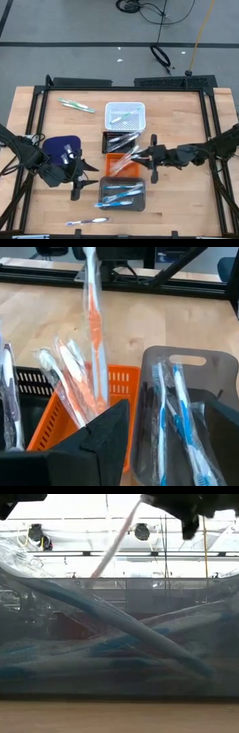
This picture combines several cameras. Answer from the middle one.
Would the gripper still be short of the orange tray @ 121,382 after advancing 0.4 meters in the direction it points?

nope

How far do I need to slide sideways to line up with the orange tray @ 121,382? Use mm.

left: 49 millimeters

